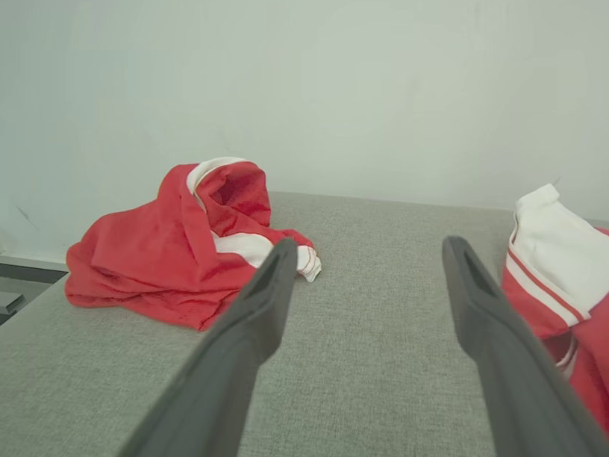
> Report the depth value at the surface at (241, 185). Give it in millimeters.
~365mm
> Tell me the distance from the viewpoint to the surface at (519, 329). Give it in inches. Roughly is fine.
~3in
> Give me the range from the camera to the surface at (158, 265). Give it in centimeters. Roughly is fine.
~31cm
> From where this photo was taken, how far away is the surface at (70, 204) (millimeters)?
~810mm
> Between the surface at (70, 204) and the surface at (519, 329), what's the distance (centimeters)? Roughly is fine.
~90cm
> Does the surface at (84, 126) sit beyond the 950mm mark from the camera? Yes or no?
No
